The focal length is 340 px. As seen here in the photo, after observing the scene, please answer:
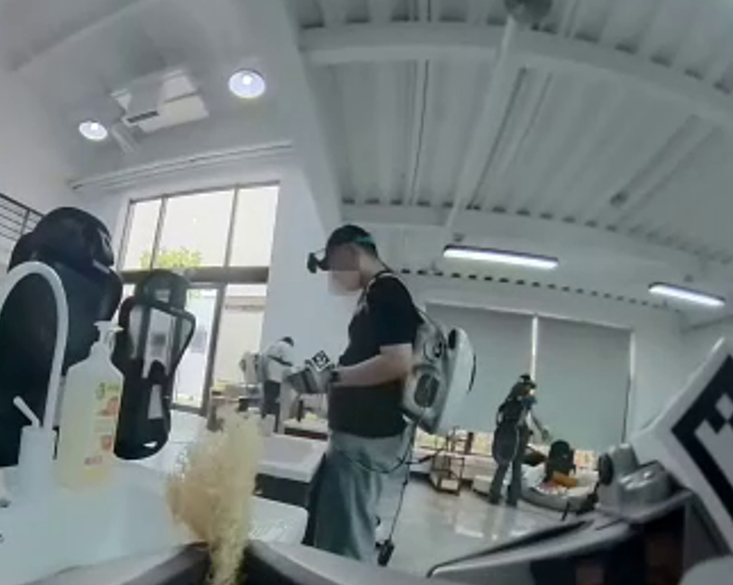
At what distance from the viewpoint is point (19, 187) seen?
3671 millimetres

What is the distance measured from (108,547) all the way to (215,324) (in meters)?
5.208

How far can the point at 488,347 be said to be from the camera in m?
5.192

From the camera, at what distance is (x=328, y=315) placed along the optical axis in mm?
4762

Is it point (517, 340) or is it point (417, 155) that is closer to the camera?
point (417, 155)

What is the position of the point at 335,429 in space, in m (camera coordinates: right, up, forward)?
(-0.095, -0.514, 1.259)

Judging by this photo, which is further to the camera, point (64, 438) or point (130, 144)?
point (130, 144)

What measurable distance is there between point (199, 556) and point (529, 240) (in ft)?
12.650

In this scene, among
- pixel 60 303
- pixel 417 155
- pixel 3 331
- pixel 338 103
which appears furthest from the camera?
pixel 417 155

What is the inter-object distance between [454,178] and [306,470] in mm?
2793

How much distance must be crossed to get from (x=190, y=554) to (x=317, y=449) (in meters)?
1.336

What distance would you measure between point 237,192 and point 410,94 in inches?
172.87

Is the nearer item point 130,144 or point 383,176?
point 383,176

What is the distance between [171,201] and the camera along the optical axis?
230.52 inches

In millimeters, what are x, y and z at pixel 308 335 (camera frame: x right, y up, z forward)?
(-771, -578, 4702)

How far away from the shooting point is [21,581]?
18.5 centimetres

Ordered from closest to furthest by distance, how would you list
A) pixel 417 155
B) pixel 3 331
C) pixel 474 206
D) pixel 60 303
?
pixel 60 303 < pixel 3 331 < pixel 417 155 < pixel 474 206

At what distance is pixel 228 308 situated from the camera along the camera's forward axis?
5257 millimetres

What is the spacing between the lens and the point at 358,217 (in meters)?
3.558

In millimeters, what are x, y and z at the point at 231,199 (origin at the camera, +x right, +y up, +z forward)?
(-2243, 1728, 5807)

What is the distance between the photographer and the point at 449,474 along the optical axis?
14.470 feet

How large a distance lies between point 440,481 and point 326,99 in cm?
444.6

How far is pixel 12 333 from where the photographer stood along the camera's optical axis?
1.706 feet
